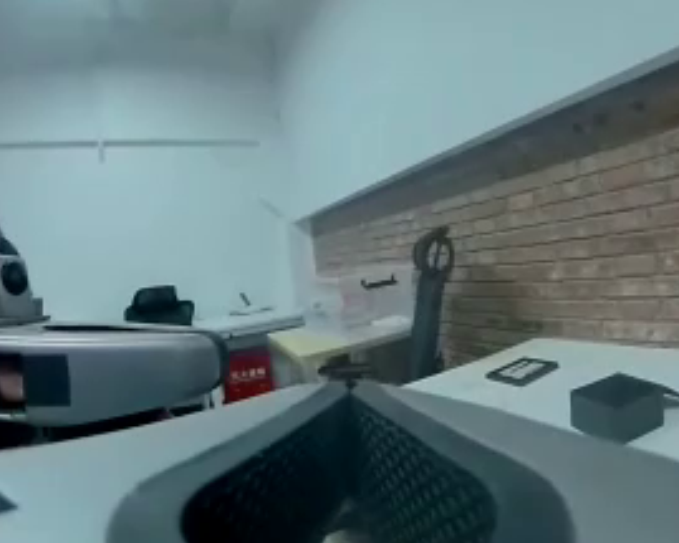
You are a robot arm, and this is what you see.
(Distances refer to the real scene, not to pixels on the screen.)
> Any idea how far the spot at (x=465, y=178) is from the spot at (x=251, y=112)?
~2.18 m
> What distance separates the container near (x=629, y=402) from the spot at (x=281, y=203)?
~2.81 m
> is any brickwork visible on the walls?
yes, on the right side
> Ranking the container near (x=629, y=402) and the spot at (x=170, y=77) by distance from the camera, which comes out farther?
the spot at (x=170, y=77)
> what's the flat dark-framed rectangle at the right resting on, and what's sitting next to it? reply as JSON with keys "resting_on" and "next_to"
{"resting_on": "white table", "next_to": "dark grey box"}
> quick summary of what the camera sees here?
An office-like room with white tables, a dark chair, a red item with white writing, a brick wall on the right, and a grey gripper-like part with dark textured inner faces in the foreground.
